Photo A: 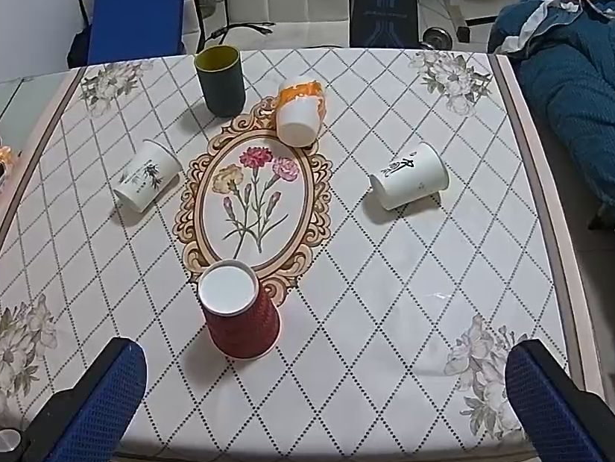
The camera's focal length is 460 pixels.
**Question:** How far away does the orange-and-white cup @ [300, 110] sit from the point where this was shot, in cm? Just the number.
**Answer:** 66

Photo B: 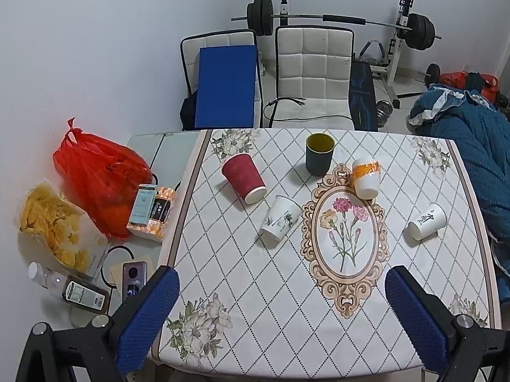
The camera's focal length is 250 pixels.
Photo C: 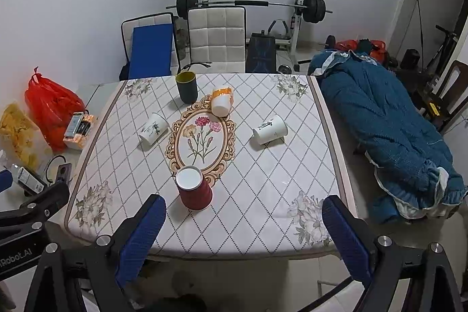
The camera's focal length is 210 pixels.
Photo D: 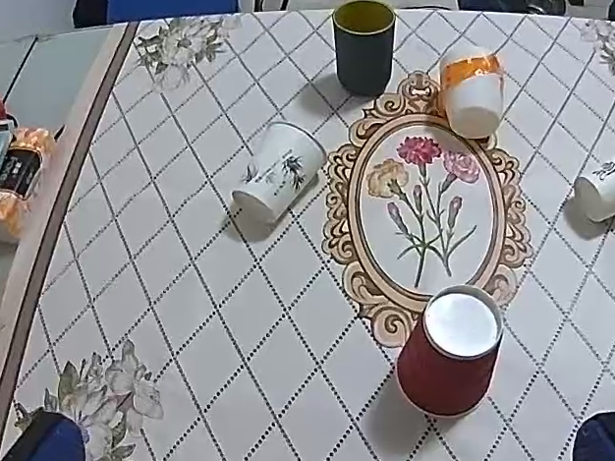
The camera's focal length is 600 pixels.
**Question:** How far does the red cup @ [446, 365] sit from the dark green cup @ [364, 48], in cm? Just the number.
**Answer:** 39

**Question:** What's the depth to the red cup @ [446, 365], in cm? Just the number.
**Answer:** 44

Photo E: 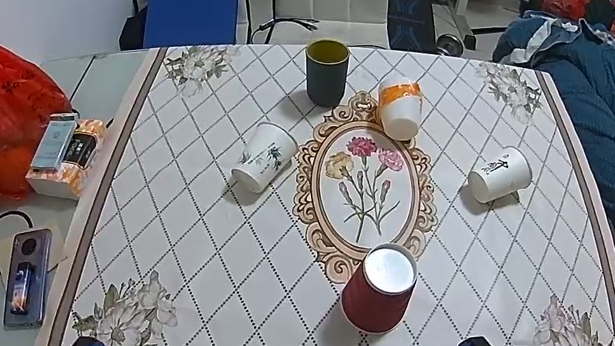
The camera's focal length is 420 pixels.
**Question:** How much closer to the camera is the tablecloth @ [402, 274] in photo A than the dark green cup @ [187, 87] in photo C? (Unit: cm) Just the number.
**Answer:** 11

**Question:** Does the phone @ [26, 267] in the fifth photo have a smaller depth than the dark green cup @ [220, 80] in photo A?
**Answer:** yes

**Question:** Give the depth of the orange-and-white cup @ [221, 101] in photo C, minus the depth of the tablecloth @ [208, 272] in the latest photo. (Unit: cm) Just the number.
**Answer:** 10

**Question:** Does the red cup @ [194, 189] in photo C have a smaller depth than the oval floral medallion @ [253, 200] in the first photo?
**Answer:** yes

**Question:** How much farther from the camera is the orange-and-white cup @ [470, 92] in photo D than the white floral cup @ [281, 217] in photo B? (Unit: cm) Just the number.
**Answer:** 9

